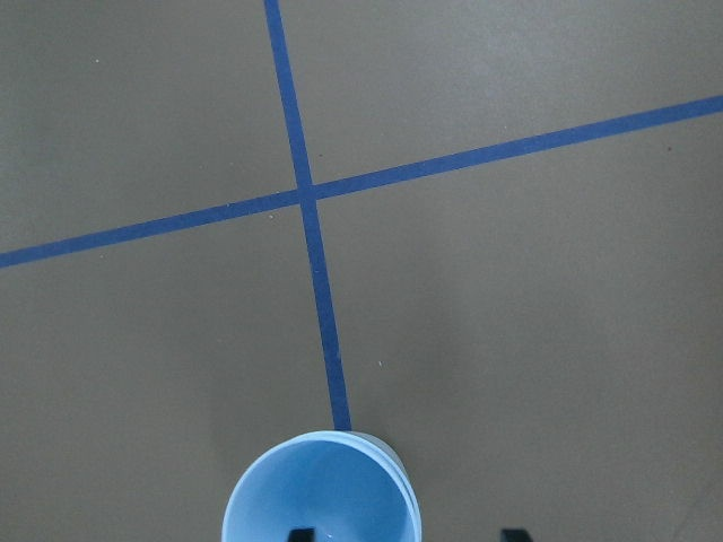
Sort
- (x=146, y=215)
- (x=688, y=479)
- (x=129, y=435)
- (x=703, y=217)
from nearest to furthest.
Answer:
(x=688, y=479)
(x=703, y=217)
(x=129, y=435)
(x=146, y=215)

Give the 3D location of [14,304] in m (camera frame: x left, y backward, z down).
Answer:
(0.232, -0.346, 0.024)

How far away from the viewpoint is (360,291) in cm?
31.6

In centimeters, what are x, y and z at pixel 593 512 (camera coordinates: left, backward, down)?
(-12.4, -27.9, 13.0)

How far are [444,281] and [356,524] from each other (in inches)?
5.75

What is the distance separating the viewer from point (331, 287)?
319 millimetres

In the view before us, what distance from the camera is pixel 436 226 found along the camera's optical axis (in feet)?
1.040

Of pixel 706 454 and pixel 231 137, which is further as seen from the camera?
pixel 231 137

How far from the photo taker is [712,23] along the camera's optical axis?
0.315m

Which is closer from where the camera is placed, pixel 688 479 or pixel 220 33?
pixel 688 479

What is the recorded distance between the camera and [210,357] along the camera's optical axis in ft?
1.055

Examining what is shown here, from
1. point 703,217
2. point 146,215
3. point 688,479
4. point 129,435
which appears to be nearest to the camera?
point 688,479

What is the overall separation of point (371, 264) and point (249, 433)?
0.124m

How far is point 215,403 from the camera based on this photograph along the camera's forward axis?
31.6 cm

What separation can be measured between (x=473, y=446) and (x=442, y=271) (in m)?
0.101

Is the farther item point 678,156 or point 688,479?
point 678,156

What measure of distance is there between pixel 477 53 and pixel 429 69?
31 mm

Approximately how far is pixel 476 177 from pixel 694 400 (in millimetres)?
172

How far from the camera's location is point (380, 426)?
0.301 m

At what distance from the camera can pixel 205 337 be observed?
1.064 feet

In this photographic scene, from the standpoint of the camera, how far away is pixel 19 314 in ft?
1.130

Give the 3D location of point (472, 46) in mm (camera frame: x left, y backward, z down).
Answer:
(-71, -334, -143)

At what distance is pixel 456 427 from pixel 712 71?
26.1 cm
